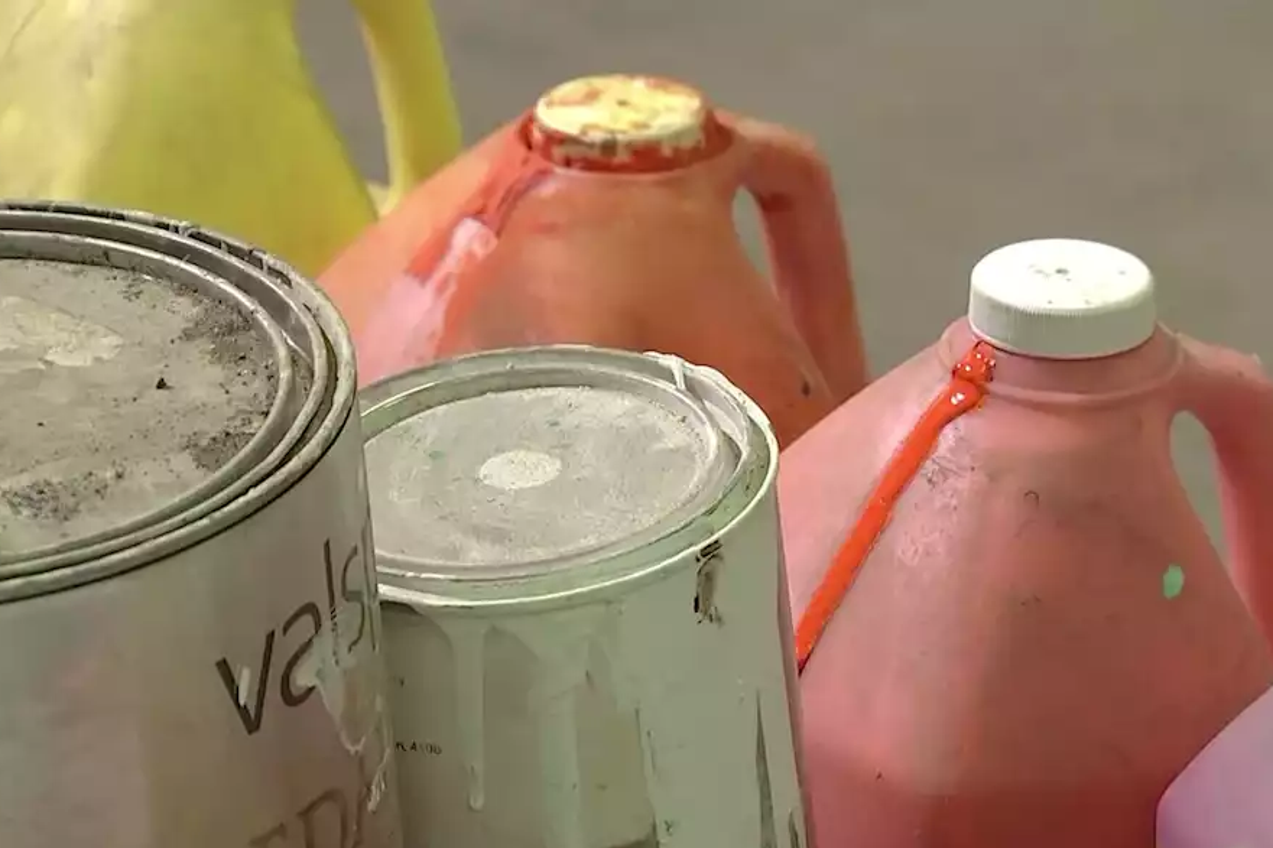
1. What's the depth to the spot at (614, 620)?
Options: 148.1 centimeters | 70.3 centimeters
70.3 centimeters
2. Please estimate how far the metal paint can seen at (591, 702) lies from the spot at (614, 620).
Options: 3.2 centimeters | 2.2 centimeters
2.2 centimeters
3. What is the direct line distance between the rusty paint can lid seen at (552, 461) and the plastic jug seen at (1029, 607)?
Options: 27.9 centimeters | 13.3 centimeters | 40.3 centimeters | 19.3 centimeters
19.3 centimeters
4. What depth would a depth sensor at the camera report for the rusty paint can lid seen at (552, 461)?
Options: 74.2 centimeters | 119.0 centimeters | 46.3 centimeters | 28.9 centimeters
74.2 centimeters
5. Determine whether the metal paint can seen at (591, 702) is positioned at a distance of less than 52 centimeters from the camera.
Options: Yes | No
No
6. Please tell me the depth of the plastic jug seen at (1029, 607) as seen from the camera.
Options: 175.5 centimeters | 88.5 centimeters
88.5 centimeters
